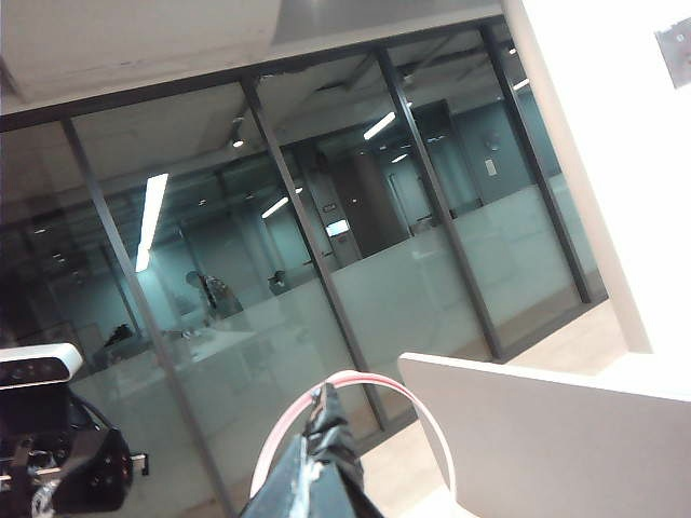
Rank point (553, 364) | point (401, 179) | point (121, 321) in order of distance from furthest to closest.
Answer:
point (401, 179), point (553, 364), point (121, 321)

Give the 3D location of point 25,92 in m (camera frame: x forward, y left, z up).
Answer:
(2.473, 1.642, 0.832)

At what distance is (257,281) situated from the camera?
324.0 centimetres

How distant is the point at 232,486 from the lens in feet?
9.551

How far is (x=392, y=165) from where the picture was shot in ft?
12.365

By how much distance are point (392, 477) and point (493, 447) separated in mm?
2238

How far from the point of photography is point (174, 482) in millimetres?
2780

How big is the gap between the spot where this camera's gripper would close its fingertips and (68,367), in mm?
369

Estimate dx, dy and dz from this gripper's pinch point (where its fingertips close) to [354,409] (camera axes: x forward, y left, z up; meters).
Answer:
(3.206, -0.028, -0.985)

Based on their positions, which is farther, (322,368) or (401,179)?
(401,179)

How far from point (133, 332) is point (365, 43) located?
2.575m

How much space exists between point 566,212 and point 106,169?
352.0cm

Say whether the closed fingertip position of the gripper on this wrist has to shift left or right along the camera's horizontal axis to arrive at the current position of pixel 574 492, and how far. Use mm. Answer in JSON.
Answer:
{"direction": "right", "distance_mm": 299}

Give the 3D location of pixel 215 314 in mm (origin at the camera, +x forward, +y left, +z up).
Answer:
(3108, 863, -361)

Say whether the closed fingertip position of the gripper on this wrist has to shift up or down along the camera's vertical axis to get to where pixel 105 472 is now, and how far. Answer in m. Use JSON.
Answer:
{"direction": "down", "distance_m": 0.126}

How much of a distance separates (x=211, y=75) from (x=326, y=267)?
1429mm

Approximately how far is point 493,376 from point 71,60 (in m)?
2.569

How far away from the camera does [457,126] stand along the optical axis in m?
4.021

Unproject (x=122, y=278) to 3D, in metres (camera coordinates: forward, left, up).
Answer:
(2.952, 1.372, -0.129)

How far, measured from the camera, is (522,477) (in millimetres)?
736

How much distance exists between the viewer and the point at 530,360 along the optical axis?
11.707 ft

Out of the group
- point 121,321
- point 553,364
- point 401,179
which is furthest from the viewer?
point 401,179

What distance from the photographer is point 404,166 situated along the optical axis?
380.5cm

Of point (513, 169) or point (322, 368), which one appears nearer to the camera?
point (322, 368)

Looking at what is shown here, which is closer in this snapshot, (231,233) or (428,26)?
(231,233)

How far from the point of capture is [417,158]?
379.3cm

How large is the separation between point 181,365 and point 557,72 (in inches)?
96.89
